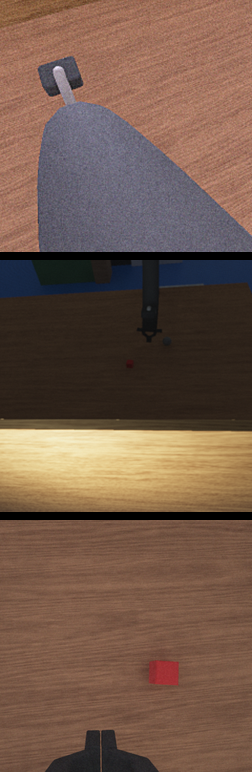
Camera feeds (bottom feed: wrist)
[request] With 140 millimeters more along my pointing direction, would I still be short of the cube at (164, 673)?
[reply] no
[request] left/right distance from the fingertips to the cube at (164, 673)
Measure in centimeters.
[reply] 7.0 centimeters right, roughly.
